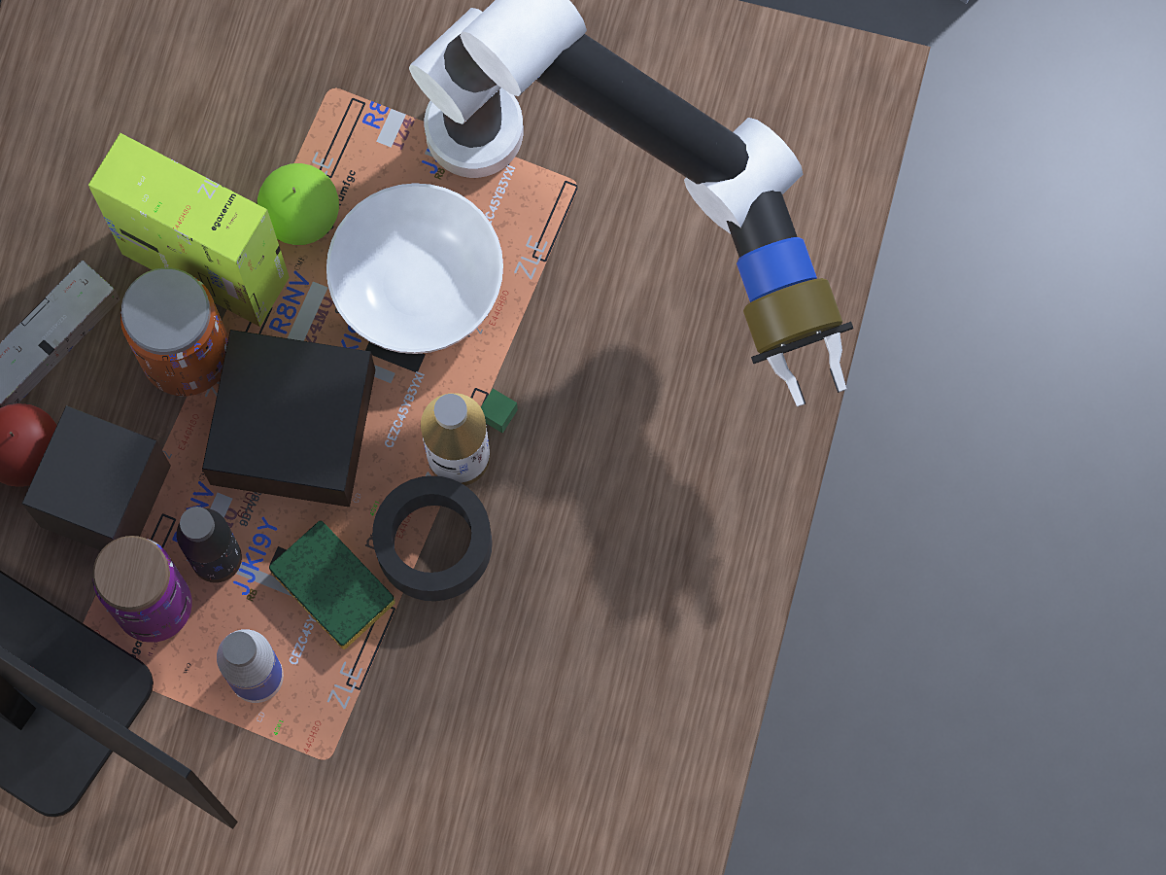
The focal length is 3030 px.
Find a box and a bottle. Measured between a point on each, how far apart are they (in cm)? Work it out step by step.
Box: pixel (289, 418), depth ≈ 287.0 cm
Bottle: pixel (209, 544), depth ≈ 278.0 cm
Offset in the image plane ≈ 13.3 cm
Depth offset = 287.0 - 278.0 = 9.0 cm
Total distance = √(offset in the image plane² + depth offset²) = √(13.3² + 9.0²) = 16.1 cm
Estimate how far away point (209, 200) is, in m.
2.77
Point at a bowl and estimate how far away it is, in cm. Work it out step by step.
Position in the image: (414, 268)
Edge pixels: (337, 229), (492, 307)
Size in pixels = √((492 - 337)² + (307 - 229)²) = 174 px
True size ≈ 16.8 cm
Depth = focal length · true size / size in pixels = 3030 · 16.8 / 174 = 292.6 cm
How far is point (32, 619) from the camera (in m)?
2.88
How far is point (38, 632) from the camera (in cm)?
287.6
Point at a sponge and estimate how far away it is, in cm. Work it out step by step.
Position in the image: (332, 584)
Edge pixels: (294, 544), (370, 625)
Size in pixels = √((370 - 294)² + (625 - 544)²) = 111 px
True size ≈ 10.8 cm
Depth = focal length · true size / size in pixels = 3030 · 10.8 / 111 = 294.8 cm
